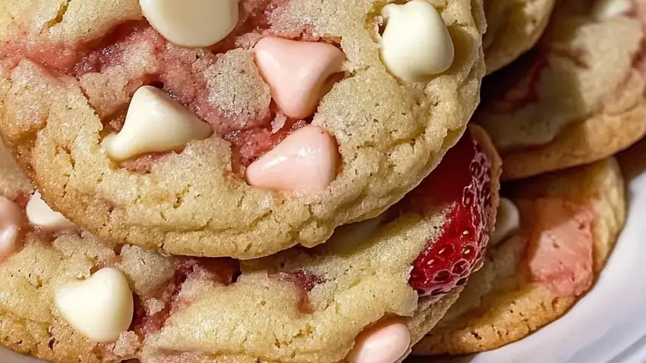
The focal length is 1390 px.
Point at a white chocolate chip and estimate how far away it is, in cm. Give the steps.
Position in the image: (154, 126)
Edge pixels: (102, 140), (204, 122)
Size in pixels = √((204 - 102)² + (140 - 122)²) = 104 px
Physical size ≈ 1.4 cm
Distance from the camera = focal length × physical size / size in pixels = 1390 × 1.4 / 104 = 18.7 cm
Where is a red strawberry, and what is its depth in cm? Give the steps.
Position in the image: (459, 219)
Edge pixels: (436, 295), (471, 130)
Size in pixels = √((471 - 436)² + (295 - 130)²) = 169 px
Physical size ≈ 2.4 cm
Distance from the camera = focal length × physical size / size in pixels = 1390 × 2.4 / 169 = 19.7 cm
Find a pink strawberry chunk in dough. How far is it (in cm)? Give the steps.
Position in the image: (559, 245)
Edge pixels: (548, 198), (571, 295)
Size in pixels = √((571 - 548)² + (295 - 198)²) = 100 px
Physical size ≈ 1.5 cm
Distance from the camera = focal length × physical size / size in pixels = 1390 × 1.5 / 100 = 20.9 cm
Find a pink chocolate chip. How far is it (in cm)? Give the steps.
Position in the image: (297, 163)
Edge pixels: (247, 180), (337, 148)
Size in pixels = √((337 - 247)² + (180 - 148)²) = 96 px
Physical size ≈ 1.3 cm
Distance from the camera = focal length × physical size / size in pixels = 1390 × 1.3 / 96 = 18.8 cm
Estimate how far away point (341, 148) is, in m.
0.18
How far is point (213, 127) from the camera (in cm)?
18.8
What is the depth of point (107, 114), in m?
0.19
